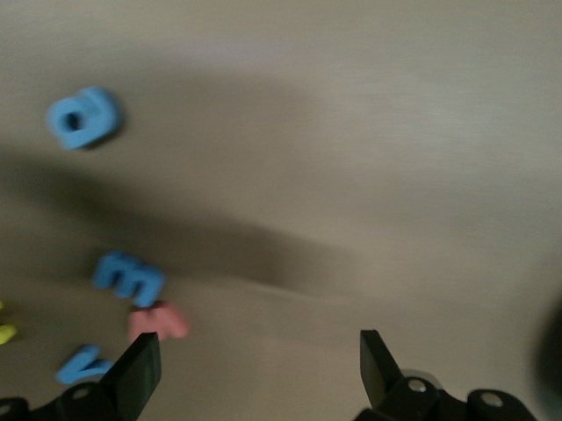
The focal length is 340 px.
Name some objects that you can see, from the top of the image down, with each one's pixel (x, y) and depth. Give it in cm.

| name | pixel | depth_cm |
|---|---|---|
| blue letter | [82, 120] | 18.0 |
| red letter | [162, 318] | 21.1 |

